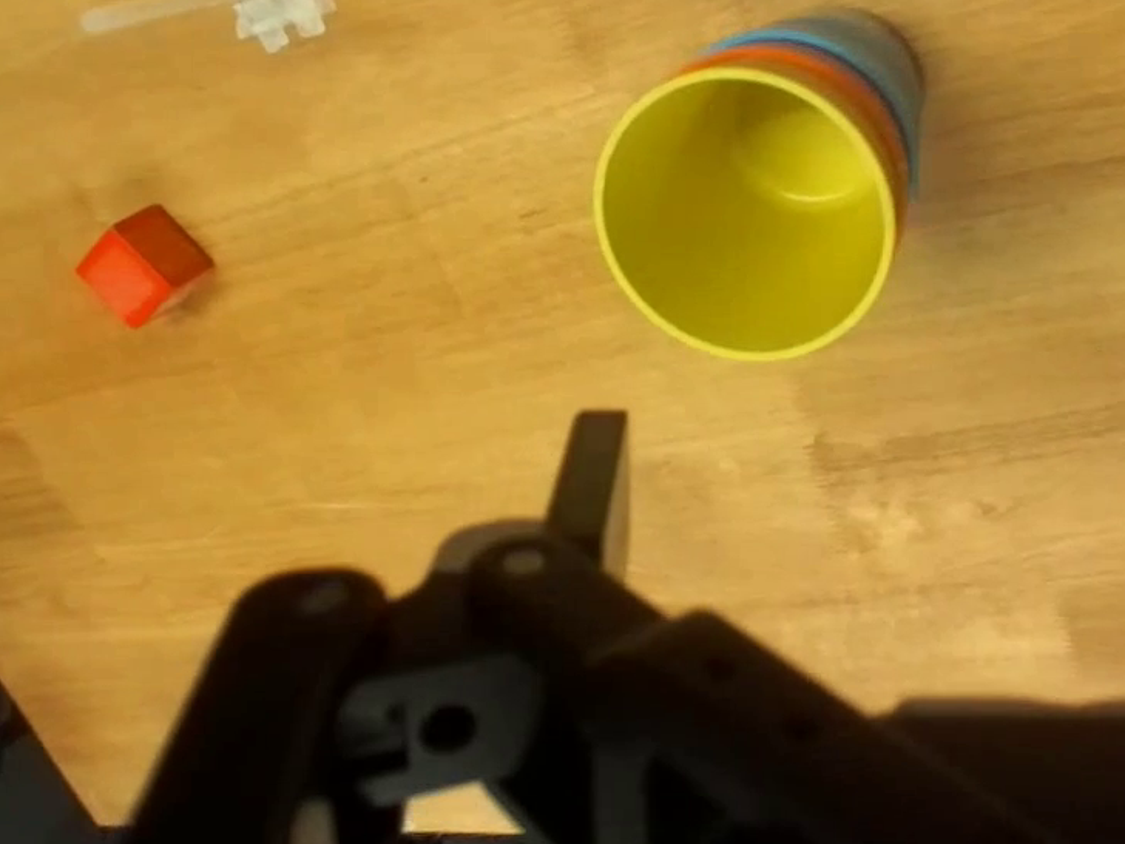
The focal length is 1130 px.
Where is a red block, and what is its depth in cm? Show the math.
Location: (144, 263)
Opposite edges: (106, 301), (182, 228)
Apparent size = √((182 - 106)² + (301 - 228)²) = 105 px
Actual size ≈ 4.5 cm
Distance = focal length · actual size / apparent size = 1130 · 4.5 / 105 = 48.4 cm
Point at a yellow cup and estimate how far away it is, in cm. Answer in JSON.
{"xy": [741, 185], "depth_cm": 36.3}
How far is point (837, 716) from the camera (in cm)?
8.7
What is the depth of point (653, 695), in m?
0.09
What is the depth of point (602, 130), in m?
0.42
